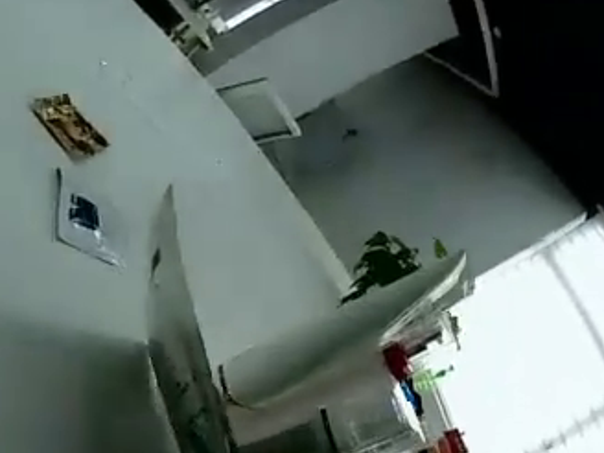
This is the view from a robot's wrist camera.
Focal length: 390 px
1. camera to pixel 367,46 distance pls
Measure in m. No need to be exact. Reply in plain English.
In this image, the depth of pixel 367,46 is roughly 2.8m.
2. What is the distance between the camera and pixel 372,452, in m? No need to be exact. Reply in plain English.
Relative to the camera, pixel 372,452 sits at a depth of 0.2m.
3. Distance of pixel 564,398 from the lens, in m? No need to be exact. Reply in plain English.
From the lens, pixel 564,398 is about 1.8m away.
